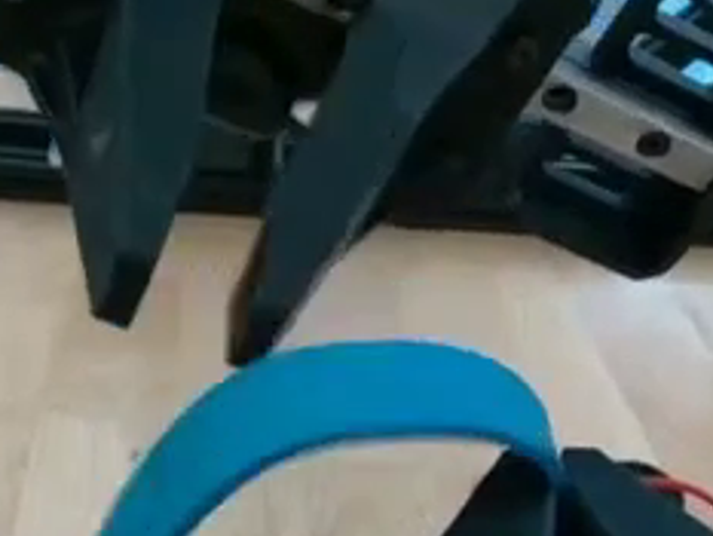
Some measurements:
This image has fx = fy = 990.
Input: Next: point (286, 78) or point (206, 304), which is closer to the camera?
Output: point (286, 78)
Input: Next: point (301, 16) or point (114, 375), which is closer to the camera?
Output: point (301, 16)
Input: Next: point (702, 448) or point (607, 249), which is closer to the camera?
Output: point (607, 249)
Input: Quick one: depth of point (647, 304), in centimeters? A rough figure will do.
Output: 50
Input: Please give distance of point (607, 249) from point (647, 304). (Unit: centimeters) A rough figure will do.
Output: 31
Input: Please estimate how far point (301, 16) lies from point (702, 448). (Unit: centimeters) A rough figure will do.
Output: 29
